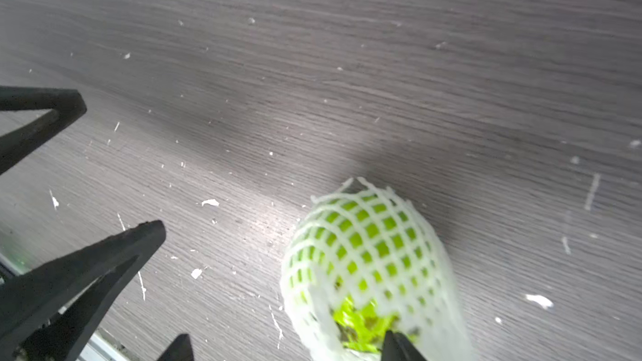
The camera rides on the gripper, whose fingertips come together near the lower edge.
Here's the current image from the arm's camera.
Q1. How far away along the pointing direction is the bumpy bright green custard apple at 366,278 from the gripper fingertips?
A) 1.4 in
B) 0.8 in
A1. A

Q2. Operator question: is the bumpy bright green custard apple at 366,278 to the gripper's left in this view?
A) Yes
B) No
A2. B

